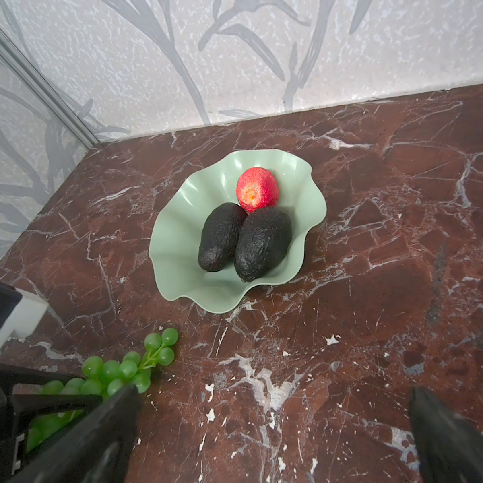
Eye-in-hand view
how far to the small red fruit at (x=256, y=185) from the fingertips
Use inches. Digits only.
=> 10.8
how far to the dark avocado at (x=227, y=217) from the fingertips
Use inches. Digits only.
=> 10.5
how far to the pale green fruit bowl at (x=216, y=290) from the fingertips
Use inches. Digits only.
=> 9.3
